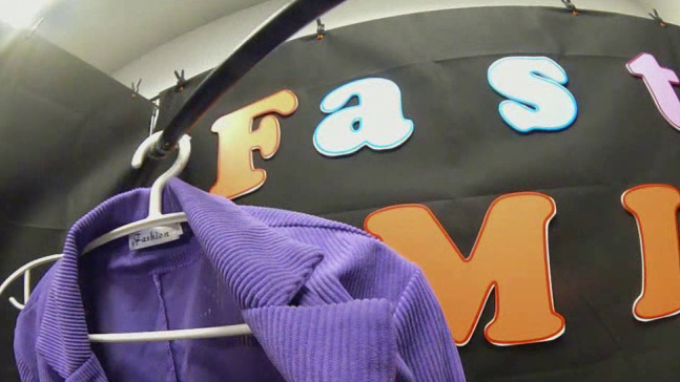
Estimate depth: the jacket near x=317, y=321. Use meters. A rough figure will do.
0.11 m
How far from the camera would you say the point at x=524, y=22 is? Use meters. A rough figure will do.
0.70 m
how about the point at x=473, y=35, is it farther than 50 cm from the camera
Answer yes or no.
Yes
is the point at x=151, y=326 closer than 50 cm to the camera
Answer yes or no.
Yes
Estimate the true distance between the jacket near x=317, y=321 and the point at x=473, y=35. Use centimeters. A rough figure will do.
89 cm
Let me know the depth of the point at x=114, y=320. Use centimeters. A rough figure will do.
23 cm
